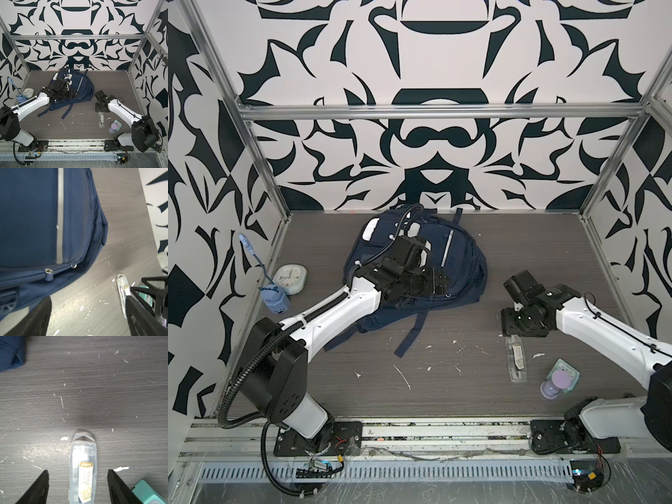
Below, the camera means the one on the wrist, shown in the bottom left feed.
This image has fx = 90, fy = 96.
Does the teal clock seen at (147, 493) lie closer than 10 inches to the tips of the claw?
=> yes
